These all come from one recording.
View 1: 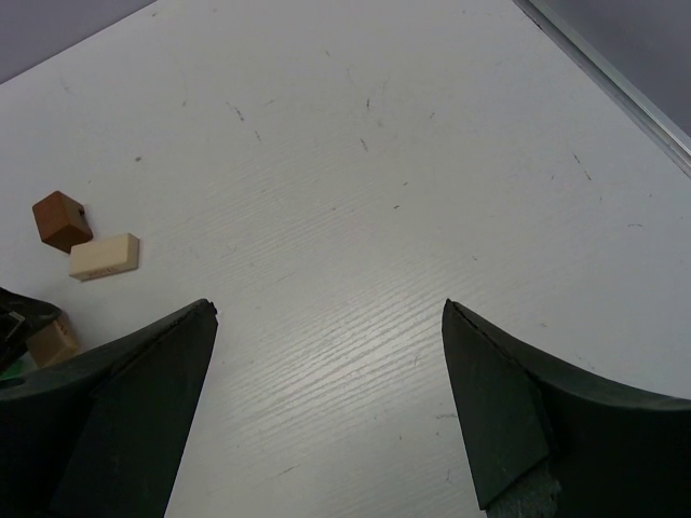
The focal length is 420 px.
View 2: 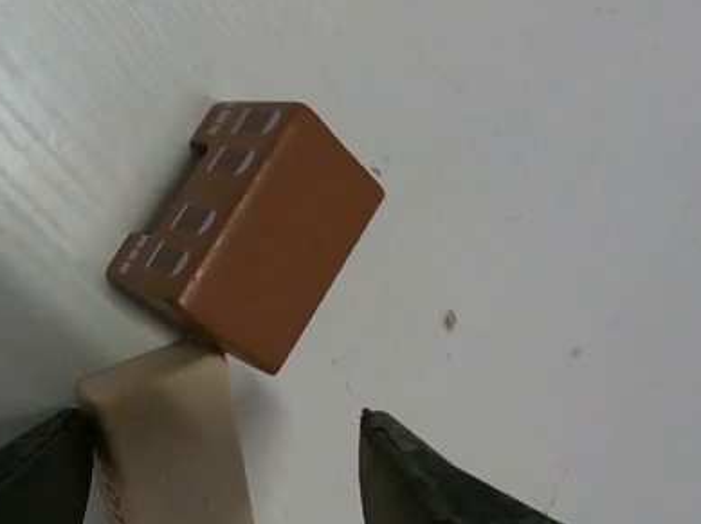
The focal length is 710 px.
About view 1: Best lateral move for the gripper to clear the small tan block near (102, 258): right.
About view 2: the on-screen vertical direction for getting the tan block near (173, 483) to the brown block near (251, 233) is up
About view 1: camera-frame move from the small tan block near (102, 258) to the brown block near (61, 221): 4.1 cm left, 3.3 cm up and 0.6 cm forward
